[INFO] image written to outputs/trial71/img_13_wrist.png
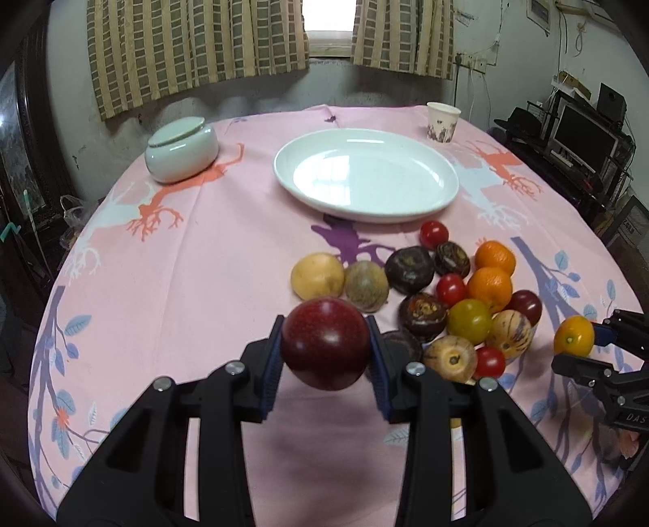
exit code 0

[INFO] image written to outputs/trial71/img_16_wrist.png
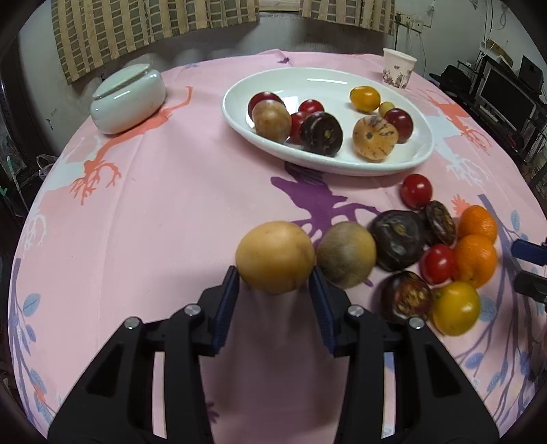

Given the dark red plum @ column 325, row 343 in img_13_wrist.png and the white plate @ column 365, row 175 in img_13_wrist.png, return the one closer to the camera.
dark red plum
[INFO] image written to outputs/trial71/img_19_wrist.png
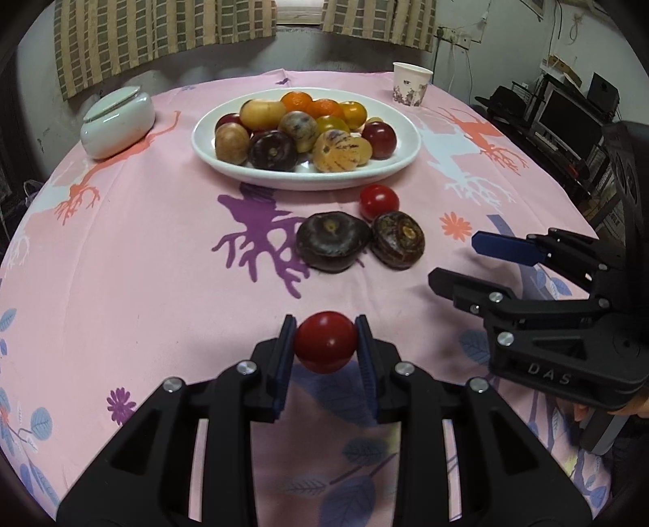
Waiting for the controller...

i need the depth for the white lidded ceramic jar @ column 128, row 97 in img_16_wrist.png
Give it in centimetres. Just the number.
21.3
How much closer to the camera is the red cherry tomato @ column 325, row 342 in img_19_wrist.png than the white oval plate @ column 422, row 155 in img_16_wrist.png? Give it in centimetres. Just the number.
5.1
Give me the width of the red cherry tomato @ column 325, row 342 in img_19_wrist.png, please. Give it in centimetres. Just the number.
3.1
